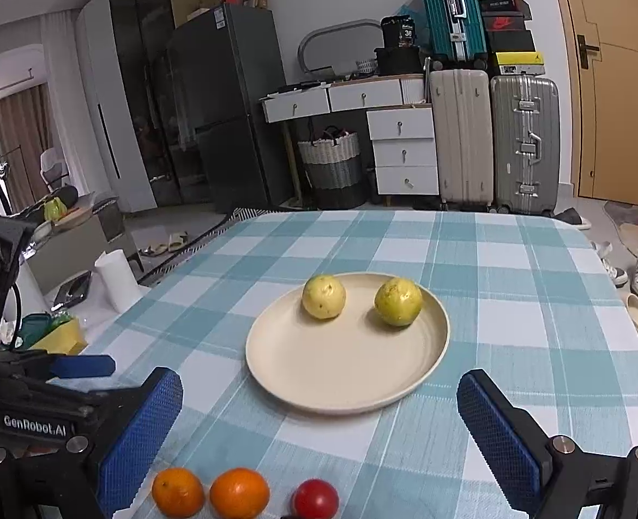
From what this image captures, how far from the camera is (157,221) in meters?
2.81

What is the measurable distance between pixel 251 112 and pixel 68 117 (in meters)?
2.20

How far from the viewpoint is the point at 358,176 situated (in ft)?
6.91

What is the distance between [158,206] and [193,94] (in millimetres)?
1299

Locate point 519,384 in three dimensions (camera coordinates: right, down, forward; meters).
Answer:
(0.170, 0.103, 0.233)

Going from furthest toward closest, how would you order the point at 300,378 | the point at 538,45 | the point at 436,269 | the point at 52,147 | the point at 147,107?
the point at 52,147
the point at 147,107
the point at 538,45
the point at 436,269
the point at 300,378

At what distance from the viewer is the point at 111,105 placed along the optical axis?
100.68 inches

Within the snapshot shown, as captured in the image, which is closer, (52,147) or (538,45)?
(538,45)

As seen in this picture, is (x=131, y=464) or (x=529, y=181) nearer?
(x=131, y=464)

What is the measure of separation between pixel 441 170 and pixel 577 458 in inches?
74.91

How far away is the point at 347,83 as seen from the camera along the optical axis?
1.77m

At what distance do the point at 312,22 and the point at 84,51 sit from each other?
2431mm

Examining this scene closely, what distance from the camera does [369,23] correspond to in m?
1.79

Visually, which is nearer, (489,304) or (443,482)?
(443,482)

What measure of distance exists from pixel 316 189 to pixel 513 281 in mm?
1878

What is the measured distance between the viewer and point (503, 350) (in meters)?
0.27

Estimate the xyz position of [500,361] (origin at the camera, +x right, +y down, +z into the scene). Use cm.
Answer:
(16.5, 9.0, 26.2)

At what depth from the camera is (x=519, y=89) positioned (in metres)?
1.28

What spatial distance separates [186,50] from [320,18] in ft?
3.24

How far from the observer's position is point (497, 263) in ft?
1.31

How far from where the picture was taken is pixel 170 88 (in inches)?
91.78

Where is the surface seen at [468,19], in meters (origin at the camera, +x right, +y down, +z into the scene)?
(0.778, -1.286, 1.305)

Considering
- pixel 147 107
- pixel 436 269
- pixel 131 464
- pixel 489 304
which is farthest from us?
pixel 147 107
